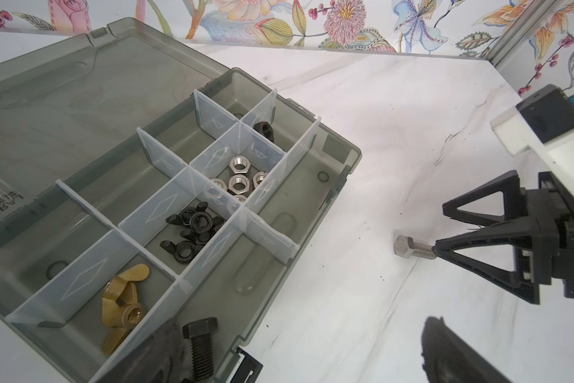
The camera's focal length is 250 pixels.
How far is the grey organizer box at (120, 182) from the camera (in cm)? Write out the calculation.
True size: about 33.0 cm
Edges: (26, 340), (198, 53)
Apparent size = sqrt((198 - 26)^2 + (340 - 53)^2) = 335 px
Distance from the camera = focal length * true size / apparent size = 250 * 33.0 / 335 = 24.6 cm
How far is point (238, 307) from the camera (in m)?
0.23
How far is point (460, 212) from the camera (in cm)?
29.2
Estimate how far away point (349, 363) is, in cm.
23.2
